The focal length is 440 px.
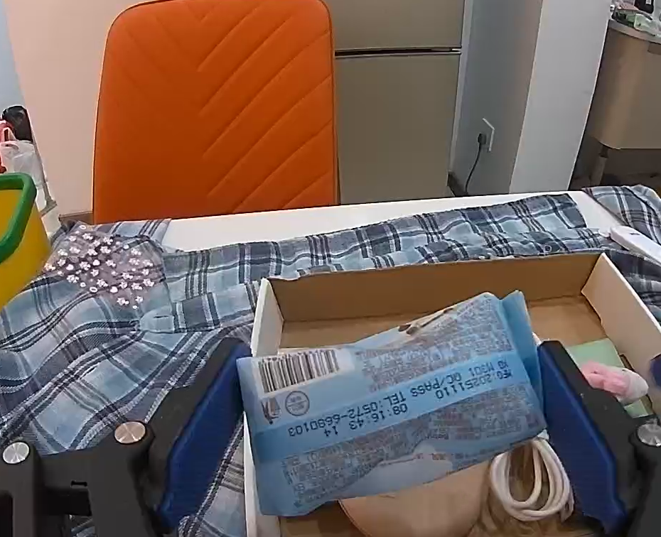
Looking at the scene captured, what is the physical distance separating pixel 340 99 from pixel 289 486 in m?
0.956

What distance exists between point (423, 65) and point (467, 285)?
2.593 feet

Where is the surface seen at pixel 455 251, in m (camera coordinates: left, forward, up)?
(-0.098, 0.336, 0.013)

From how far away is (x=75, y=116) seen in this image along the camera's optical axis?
1364 mm

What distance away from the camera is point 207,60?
0.491m

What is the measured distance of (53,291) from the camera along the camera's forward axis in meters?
0.274

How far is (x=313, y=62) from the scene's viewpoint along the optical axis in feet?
1.516

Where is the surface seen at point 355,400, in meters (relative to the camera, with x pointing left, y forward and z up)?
(-0.005, 0.098, -0.031)

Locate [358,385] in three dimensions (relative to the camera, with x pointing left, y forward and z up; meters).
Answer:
(-0.006, 0.100, -0.027)

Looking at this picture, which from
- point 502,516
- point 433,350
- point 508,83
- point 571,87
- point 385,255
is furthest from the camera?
point 508,83

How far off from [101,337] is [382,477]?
0.229 meters

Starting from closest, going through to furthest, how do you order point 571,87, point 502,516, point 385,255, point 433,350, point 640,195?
point 433,350 → point 502,516 → point 385,255 → point 640,195 → point 571,87

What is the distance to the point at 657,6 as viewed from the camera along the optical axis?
1161 mm

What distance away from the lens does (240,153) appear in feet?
1.774

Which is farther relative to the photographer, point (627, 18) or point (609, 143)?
point (609, 143)

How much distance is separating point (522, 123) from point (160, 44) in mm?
1007

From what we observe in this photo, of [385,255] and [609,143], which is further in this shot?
[609,143]

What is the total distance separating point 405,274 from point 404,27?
78.1cm

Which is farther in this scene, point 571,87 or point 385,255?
point 571,87

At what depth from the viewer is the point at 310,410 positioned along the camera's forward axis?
3.90 inches

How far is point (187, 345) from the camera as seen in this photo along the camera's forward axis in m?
0.275

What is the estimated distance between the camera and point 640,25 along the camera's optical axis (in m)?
0.876

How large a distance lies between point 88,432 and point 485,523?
20.7 cm
